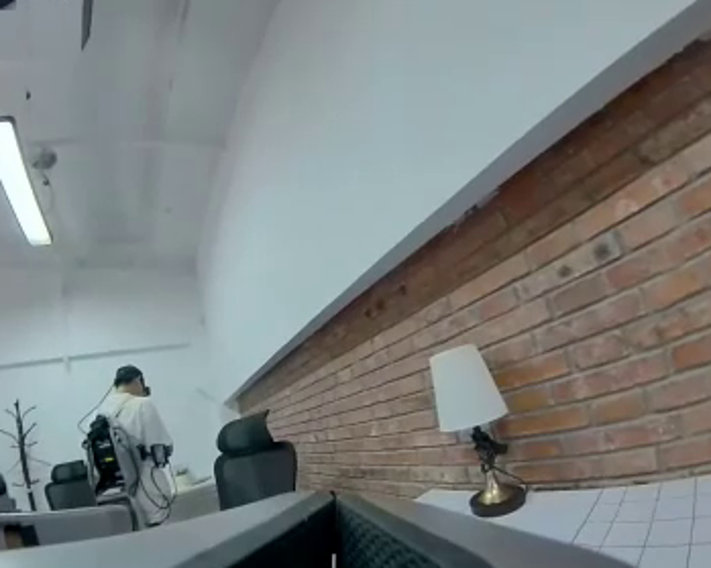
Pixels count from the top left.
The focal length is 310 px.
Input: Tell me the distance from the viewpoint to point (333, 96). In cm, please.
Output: 103.4
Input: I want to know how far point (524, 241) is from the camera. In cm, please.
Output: 66.7
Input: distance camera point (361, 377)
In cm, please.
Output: 115.0
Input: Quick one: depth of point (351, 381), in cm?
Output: 120.6
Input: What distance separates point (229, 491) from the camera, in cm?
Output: 114.0
